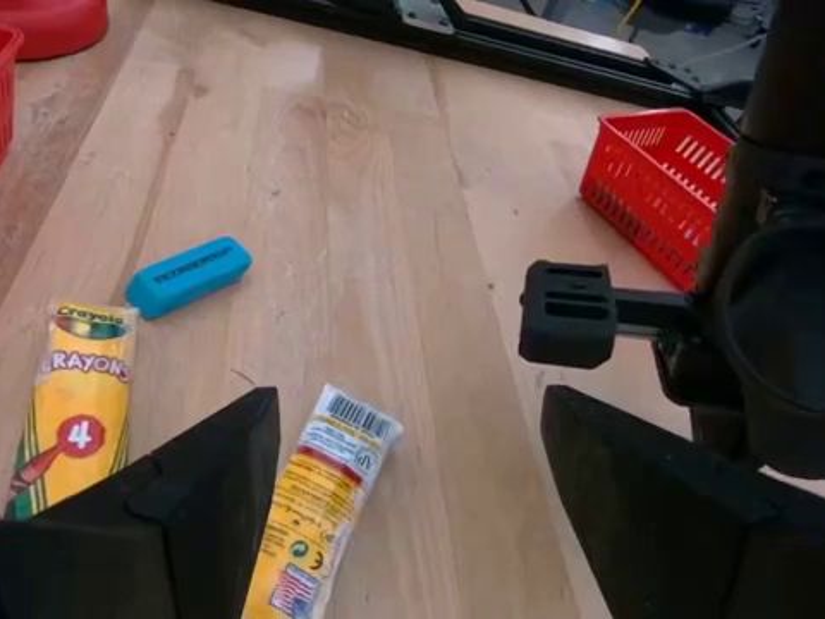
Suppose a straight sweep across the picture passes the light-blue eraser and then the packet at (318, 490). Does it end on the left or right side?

right

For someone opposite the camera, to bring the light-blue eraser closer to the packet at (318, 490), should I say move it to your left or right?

left

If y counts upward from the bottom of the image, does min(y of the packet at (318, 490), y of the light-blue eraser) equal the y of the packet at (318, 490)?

yes

